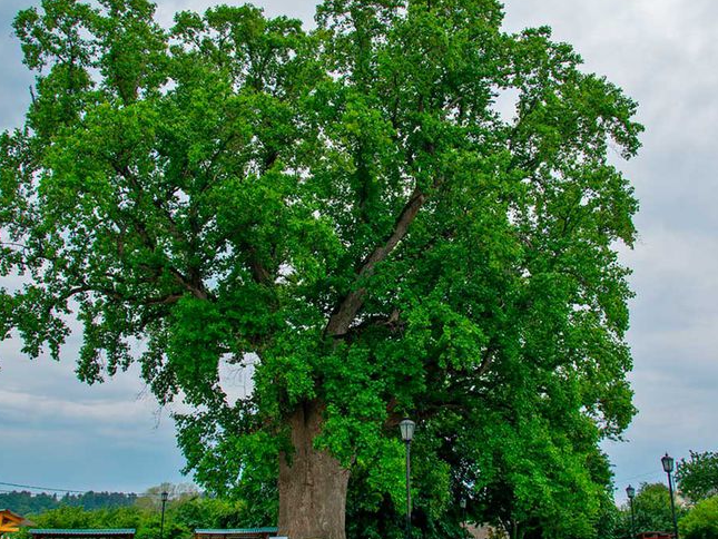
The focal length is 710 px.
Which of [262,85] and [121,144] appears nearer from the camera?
[121,144]

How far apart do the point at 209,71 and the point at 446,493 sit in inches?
816

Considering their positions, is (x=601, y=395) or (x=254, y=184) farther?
(x=601, y=395)

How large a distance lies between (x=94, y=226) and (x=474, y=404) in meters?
13.2

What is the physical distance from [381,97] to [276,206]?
5.90m

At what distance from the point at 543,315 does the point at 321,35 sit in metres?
12.0

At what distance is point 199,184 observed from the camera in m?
21.0

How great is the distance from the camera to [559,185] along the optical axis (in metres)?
23.0

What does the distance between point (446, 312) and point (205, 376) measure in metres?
7.85

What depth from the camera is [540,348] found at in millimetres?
21602

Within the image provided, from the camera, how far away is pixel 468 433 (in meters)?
23.8

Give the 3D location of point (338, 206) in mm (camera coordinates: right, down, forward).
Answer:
(-693, -2177, 24504)

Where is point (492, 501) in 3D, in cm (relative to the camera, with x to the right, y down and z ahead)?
(759, 1319, 4025)

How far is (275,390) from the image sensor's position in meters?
20.1

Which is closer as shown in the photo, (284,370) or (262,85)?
(284,370)

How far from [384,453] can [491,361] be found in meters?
5.22

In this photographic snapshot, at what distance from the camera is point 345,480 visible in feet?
73.8

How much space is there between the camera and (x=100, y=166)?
771 inches

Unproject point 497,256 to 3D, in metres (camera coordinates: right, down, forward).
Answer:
(3.98, -0.37, 20.44)

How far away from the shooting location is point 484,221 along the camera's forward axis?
19.8 meters

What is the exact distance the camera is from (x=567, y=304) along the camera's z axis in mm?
21524
